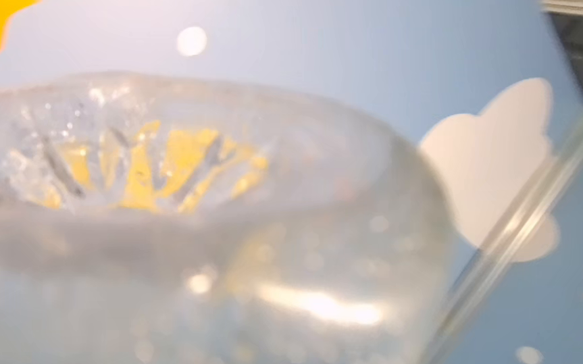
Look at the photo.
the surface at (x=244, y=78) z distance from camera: 15 inches
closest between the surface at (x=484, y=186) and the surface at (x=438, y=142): the surface at (x=438, y=142)
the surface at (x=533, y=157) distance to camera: 31 inches
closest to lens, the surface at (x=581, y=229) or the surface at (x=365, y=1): the surface at (x=365, y=1)
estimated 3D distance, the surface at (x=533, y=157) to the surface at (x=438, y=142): 10 inches
